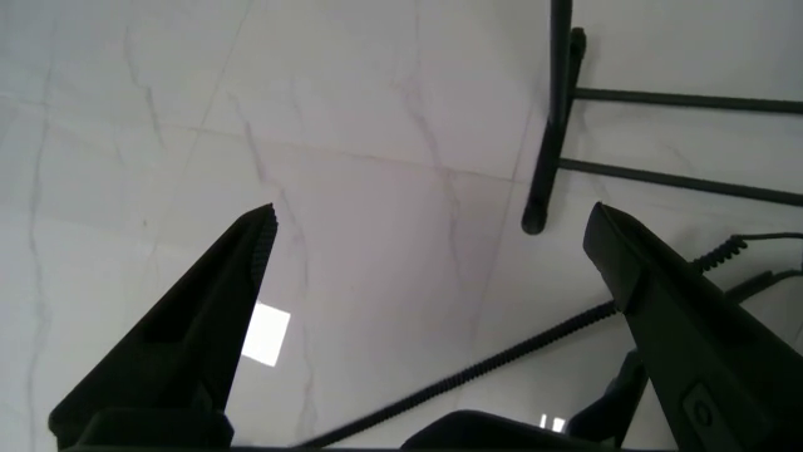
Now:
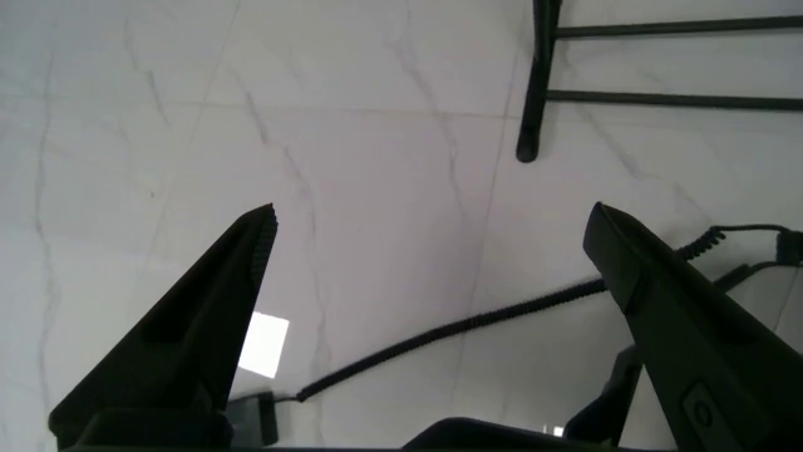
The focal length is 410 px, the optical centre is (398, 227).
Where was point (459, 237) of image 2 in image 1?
[455, 309]
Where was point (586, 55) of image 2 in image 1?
[605, 120]
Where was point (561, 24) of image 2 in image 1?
[580, 84]
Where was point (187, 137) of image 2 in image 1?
[183, 164]
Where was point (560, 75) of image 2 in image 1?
[575, 142]
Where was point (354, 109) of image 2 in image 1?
[355, 154]
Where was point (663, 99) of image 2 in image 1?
[683, 181]
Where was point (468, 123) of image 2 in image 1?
[473, 183]
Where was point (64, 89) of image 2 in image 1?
[62, 98]
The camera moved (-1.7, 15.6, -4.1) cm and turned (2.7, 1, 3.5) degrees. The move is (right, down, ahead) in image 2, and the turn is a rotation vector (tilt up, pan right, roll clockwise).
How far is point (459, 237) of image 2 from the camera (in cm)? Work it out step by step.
Match in image 1: (455, 309)
Lens distortion: small
Without the rotation = (455, 309) rotated by (-2.7, -1, -3.5) degrees = (454, 326)
Disparity in y = 326 - 237 = 89 px
Pixels from centre = 326 - 227 = 99 px
Depth = (focal length * move down - pixels from centre * move ahead) / disparity = (410 * 15.6 - 99 * (-4.1)) / 89 = (6396 - (-405.9)) / 89 = 6801.9 / 89 = 76.4 cm
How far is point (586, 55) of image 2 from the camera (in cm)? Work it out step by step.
Match in image 1: (605, 120)
Lens distortion: small
Without the rotation = (605, 120) rotated by (-2.7, -1, -3.5) degrees = (588, 129)
Disparity in y = 129 - 55 = 74 px
Pixels from centre = 129 - 227 = -98 px
Depth = (focal length * move down - pixels from centre * move ahead) / disparity = (410 * 15.6 - (-98) * (-4.1)) / 74 = (6396 - 401.8) / 74 = 5994.2 / 74 = 81.0 cm
